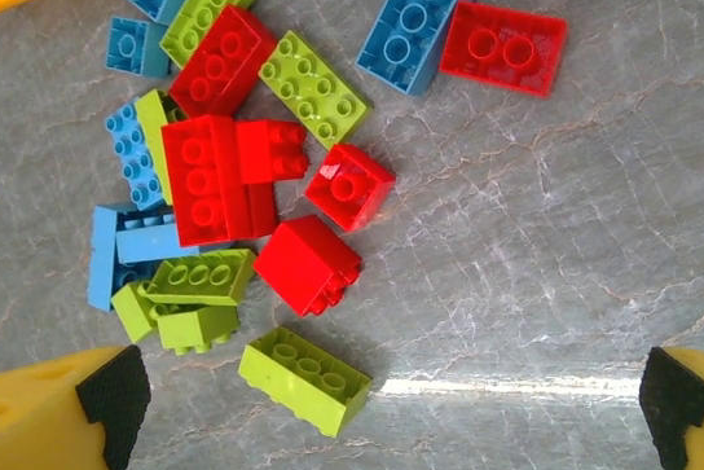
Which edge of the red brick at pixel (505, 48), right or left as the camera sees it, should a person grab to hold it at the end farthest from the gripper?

right

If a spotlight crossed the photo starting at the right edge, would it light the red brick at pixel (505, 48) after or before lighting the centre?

before

